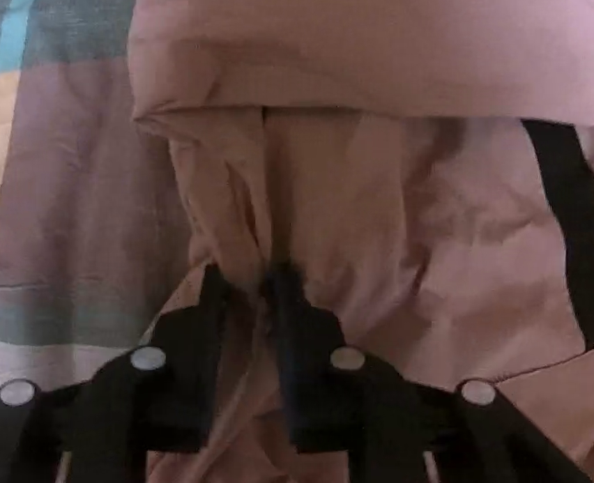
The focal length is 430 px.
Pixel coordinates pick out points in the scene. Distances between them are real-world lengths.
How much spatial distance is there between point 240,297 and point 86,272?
0.075m

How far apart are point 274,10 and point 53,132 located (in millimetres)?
110

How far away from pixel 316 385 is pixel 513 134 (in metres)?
0.139

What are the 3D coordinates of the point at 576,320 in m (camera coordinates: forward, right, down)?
(0.154, 0.121, 0.039)

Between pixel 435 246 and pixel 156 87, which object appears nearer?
pixel 156 87

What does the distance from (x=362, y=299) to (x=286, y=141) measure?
0.054 m

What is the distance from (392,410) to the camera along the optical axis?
72 millimetres

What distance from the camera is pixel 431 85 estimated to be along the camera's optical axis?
134 millimetres

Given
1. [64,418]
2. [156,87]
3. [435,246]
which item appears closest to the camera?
[64,418]

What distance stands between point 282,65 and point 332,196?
0.143 feet

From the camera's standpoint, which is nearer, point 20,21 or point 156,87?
point 156,87

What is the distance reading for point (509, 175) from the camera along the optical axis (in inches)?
6.20

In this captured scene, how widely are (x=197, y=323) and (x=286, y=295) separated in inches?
0.93

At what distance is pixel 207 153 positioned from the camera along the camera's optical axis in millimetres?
125

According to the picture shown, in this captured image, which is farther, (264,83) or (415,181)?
(415,181)

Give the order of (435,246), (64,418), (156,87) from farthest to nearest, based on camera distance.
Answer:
(435,246)
(156,87)
(64,418)

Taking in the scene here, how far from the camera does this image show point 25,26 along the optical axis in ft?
0.529

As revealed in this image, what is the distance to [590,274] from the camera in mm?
161

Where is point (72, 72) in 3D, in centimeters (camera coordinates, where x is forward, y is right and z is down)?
(16.4, -10.1, -7.4)

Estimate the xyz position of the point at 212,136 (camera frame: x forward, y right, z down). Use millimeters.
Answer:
(126, -26, -32)

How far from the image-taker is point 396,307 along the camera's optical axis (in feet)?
0.440

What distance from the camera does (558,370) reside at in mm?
148

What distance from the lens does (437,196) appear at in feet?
0.484
